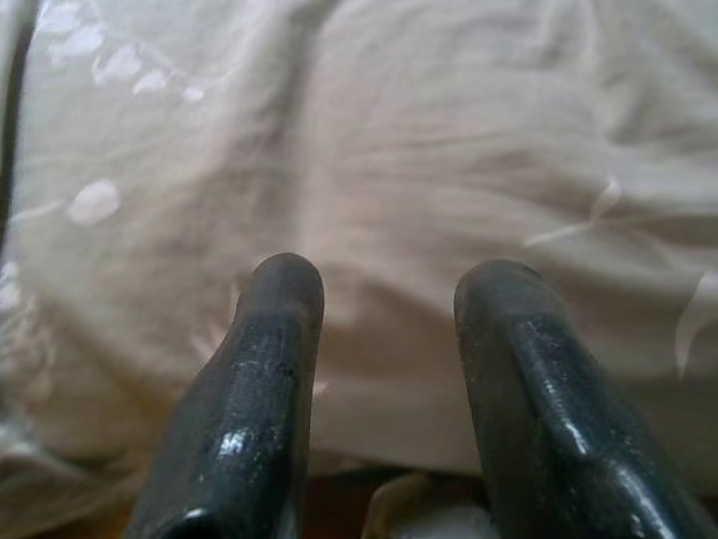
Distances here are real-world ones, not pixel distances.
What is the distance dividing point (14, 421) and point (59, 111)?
0.143 meters

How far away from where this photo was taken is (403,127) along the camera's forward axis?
9.07 inches

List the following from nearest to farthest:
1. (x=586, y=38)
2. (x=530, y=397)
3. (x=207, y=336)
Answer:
(x=530, y=397) → (x=207, y=336) → (x=586, y=38)

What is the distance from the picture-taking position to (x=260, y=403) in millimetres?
58

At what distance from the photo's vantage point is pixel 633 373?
0.723ft

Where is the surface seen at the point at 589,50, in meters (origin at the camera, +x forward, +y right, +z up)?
(0.243, 0.111, 0.105)

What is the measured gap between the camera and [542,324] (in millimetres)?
72

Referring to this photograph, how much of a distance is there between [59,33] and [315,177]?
161mm

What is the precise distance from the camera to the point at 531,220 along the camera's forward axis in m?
0.215

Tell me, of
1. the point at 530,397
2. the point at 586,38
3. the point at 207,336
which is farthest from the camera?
the point at 586,38

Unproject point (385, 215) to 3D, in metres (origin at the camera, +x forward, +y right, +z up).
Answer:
(0.217, 0.011, 0.023)

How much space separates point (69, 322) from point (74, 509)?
88 millimetres

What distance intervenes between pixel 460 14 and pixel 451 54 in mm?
27

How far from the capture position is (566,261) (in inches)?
8.34

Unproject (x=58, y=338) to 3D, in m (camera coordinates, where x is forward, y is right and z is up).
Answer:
(0.208, -0.125, -0.029)

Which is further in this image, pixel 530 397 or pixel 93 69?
pixel 93 69

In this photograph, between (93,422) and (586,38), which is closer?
(93,422)

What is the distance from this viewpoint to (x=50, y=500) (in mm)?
221

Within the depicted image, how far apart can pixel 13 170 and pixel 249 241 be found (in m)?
0.118

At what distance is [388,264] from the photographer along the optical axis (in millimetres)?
212

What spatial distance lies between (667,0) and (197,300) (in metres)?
0.270

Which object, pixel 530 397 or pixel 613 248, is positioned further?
pixel 613 248

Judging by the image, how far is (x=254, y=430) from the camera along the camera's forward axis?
0.056 m
